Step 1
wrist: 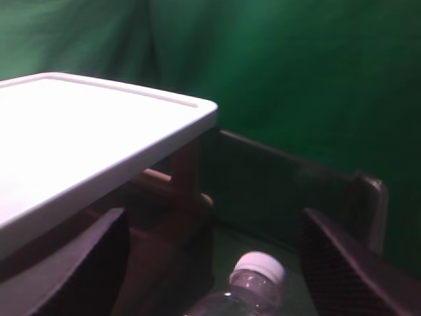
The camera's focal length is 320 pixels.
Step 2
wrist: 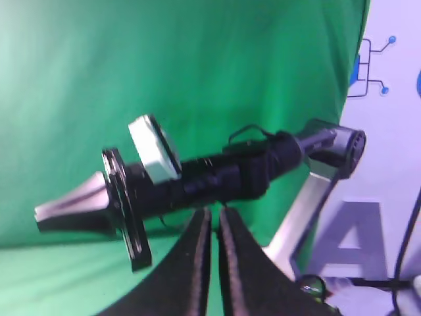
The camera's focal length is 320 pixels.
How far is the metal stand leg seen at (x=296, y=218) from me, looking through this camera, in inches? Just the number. 24.2
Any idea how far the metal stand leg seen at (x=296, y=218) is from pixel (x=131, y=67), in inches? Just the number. 16.8
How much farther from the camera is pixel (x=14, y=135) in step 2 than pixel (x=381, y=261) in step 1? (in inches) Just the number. 22.8
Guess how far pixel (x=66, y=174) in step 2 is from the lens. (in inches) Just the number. 27.8
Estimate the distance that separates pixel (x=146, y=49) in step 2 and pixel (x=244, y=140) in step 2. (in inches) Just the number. 11.2
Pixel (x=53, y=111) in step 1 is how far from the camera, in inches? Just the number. 10.5
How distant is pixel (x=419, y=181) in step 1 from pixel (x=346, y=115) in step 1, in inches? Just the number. 4.7
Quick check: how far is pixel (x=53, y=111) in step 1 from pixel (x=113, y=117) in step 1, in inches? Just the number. 2.1
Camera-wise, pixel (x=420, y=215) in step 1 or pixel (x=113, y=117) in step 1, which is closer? pixel (x=113, y=117) in step 1
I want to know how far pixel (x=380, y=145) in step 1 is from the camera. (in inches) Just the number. 15.9
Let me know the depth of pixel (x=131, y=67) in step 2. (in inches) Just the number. 24.5
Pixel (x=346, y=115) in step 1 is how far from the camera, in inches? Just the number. 16.1
